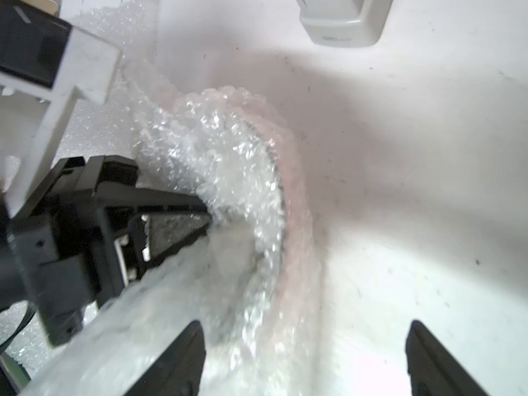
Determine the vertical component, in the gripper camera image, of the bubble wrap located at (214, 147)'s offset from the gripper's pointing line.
3.6 centimetres up
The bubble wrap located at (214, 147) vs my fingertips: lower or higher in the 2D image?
higher
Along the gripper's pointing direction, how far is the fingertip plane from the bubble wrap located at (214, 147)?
approx. 7.2 centimetres
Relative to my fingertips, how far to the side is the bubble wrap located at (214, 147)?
4.8 centimetres left
